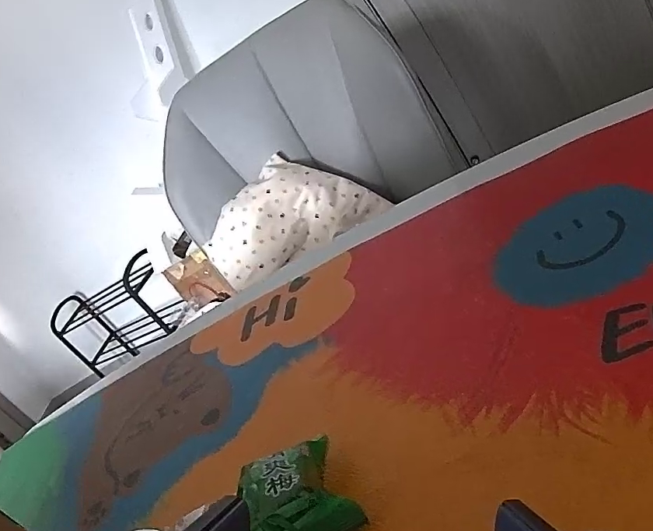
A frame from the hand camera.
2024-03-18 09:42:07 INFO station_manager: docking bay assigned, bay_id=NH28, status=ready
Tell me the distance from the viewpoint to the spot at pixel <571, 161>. 33.5 centimetres
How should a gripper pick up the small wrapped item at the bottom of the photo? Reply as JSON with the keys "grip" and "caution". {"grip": "close gently around the middle of the packet", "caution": "avoid squeezing hard enough to crush or tear it"}
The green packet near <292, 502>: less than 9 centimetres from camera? no
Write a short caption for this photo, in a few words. Small packet and cheerful painted artwork
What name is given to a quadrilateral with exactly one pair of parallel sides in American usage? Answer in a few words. A trapezoid
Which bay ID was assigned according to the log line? The assigned bay ID was NH28.
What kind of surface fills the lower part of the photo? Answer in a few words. A colourfully painted tabletop
